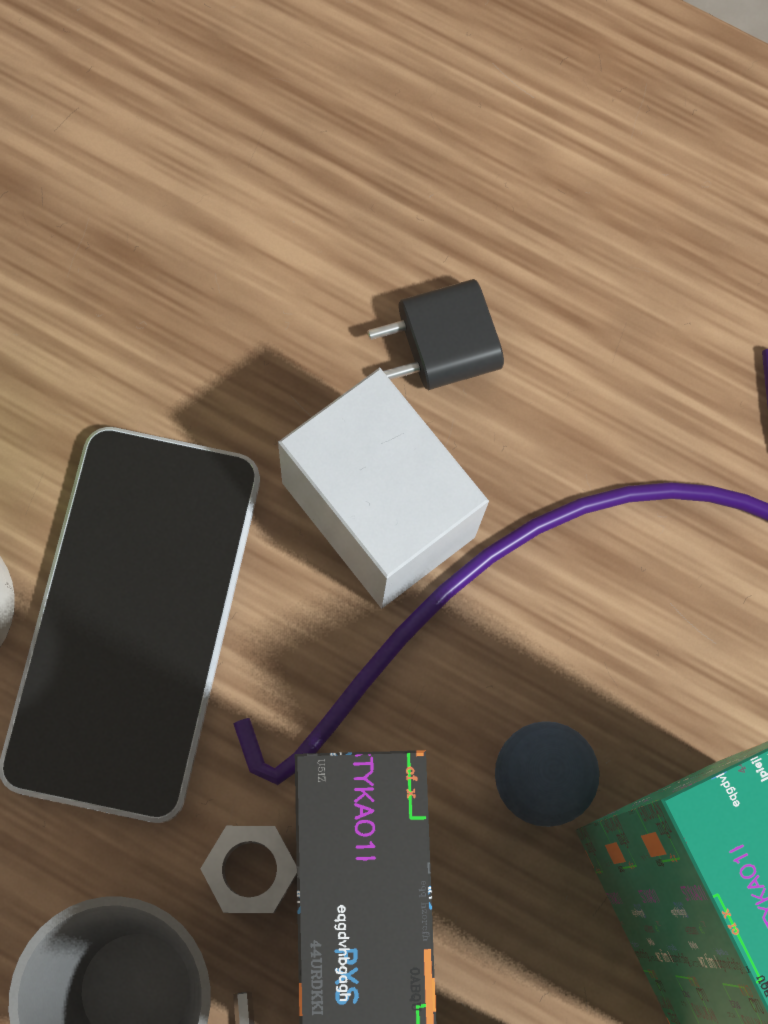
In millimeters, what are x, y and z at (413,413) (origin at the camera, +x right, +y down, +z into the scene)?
(11, -37, 605)

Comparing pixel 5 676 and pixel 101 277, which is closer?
pixel 5 676

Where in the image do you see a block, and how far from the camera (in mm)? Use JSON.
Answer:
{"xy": [381, 487], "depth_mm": 598}

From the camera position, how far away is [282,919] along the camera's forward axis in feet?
2.028

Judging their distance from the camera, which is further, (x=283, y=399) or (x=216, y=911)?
(x=283, y=399)

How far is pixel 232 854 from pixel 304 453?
15.9 centimetres

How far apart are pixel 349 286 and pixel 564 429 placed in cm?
11.0

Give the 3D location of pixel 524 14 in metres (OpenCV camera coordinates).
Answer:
(0.063, -0.222, 0.717)

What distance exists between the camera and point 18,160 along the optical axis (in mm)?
692

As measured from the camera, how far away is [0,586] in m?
0.613

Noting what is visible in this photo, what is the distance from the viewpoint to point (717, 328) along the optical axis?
0.684 metres

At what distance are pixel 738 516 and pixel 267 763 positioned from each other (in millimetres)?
218

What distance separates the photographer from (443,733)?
63.8cm

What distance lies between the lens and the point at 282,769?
625 mm

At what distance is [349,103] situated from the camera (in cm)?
70.4

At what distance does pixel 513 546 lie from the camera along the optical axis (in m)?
0.651

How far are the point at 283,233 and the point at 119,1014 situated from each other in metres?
0.324

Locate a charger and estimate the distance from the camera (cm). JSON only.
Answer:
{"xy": [446, 335], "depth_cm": 65.9}
